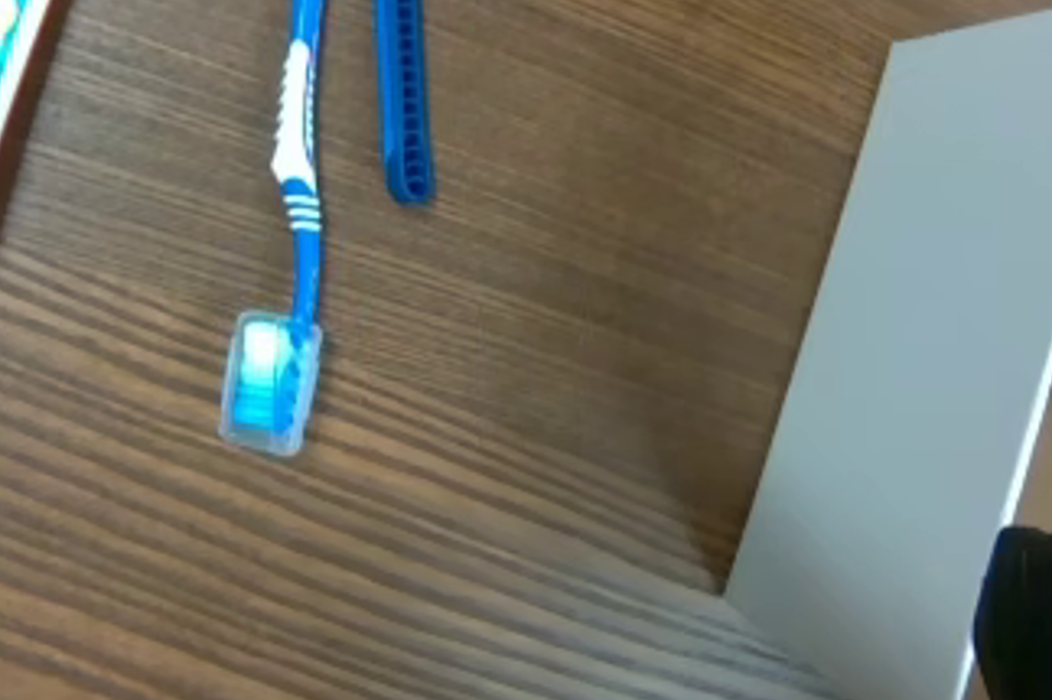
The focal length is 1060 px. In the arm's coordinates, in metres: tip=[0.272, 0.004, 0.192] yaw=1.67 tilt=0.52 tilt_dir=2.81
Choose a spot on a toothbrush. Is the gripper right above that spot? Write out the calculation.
Toothbrush: pixel (275, 346)
Spot straight below the gripper: (303, 338)
Error right in the picture ≈ -0.008 m
Error up in the picture ≈ -0.002 m
Picture right, in the arm's axes = (cos(yaw), sin(yaw)) = (cos(1.67), sin(1.67)) = (-0.099, 0.995)
Picture up, in the arm's axes = (-sin(yaw), cos(yaw)) = (-0.995, -0.099)
Move = error right × picture right + error up × picture up = -0.008 × (-0.099, 0.995) + (-0.002) × (-0.995, -0.099) = (0.003, -0.008) m
Target = tip + move = (0.272, 0.004) + (0.003, -0.008) = (0.275, -0.004) m
Length of the move = √(0.003² + (-0.008)²) = 0.009 m
Lined up (within 0.02 m)? 0.009 < 0.02, so yes
